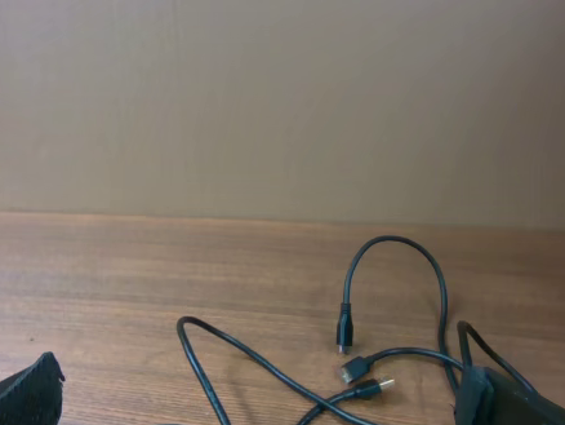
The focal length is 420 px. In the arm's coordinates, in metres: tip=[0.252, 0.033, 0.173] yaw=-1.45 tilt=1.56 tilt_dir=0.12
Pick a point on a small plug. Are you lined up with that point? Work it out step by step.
Small plug: pixel (345, 321)
Spot straight below the gripper: below the image
Offset right in the image ~ 0.067 m
Offset up in the image ~ 0.236 m
Image right, in the arm's axes = (cos(yaw), sin(yaw)) = (cos(-1.45), sin(-1.45)) = (0.121, -0.993)
Image up, in the arm's axes = (-sin(yaw), cos(yaw)) = (0.993, 0.121)
Move = offset right * image right + offset up * image up = 0.067 * (0.121, -0.993) + 0.236 * (0.993, 0.121) = (0.242, -0.038) m
New position = tip + move = (0.252, 0.033) + (0.242, -0.038) = (0.494, -0.005) m
Length of the move = sqrt(0.242**2 + (-0.038)**2) = 0.245 m
Lined up (within 0.02 m)? 0.245 >= 0.02, so no
